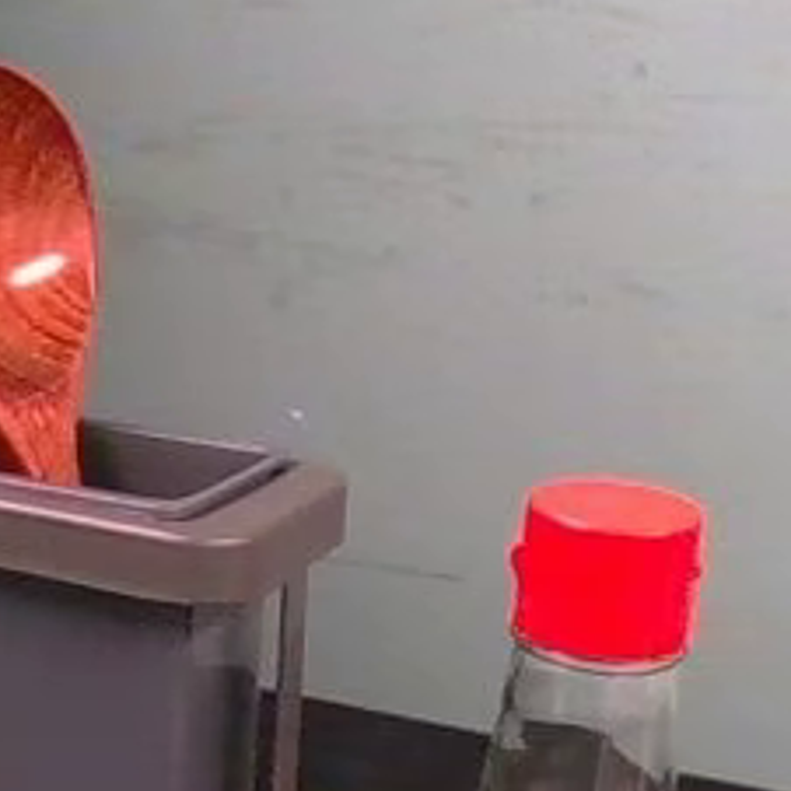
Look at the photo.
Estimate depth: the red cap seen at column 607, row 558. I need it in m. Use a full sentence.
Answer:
The depth of the red cap seen at column 607, row 558 is 0.209 meters.
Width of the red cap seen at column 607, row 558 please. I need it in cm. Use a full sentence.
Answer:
In reality, the red cap seen at column 607, row 558 is 2.9 centimeters wide.
